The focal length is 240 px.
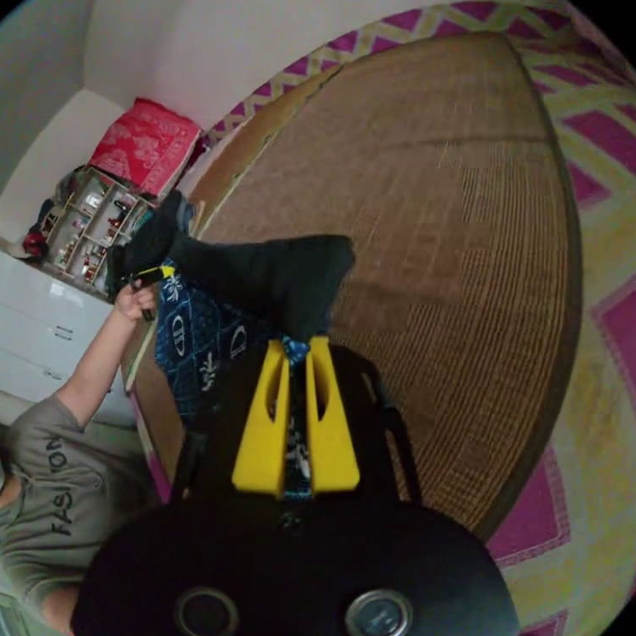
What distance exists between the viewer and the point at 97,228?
6.828 ft

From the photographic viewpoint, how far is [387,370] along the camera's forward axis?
0.237 meters

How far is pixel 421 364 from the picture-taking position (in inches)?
8.88

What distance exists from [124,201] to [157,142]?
32.61 inches

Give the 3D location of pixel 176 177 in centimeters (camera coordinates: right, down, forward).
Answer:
(-160.5, -168.0, 226.0)

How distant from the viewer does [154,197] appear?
2.205 metres

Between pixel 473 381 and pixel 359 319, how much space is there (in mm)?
139

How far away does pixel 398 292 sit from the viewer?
0.264m

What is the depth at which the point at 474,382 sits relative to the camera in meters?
0.189

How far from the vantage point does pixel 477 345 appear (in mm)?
199

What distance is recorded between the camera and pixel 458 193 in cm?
26.8

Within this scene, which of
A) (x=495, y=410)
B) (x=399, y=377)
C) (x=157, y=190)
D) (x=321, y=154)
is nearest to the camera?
(x=495, y=410)

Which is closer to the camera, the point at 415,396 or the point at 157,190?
the point at 415,396

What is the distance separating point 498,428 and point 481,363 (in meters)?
0.061

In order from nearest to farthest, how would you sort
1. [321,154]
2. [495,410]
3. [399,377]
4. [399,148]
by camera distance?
[495,410]
[399,377]
[399,148]
[321,154]

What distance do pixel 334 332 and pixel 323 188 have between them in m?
0.303

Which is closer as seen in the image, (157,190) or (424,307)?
(424,307)

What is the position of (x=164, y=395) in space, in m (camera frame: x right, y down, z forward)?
(-0.390, 0.192, 0.514)

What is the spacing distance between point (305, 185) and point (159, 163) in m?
2.765

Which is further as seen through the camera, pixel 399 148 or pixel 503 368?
pixel 399 148

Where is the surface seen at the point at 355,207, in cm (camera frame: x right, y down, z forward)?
(6.0, -17.5, 36.0)

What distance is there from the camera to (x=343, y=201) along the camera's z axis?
0.382m

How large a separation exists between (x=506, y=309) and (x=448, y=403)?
0.106m
